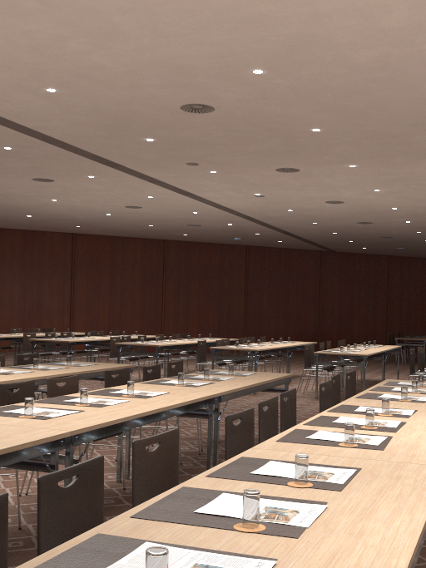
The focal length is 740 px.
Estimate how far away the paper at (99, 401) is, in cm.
538.9
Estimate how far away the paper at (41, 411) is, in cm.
475.4
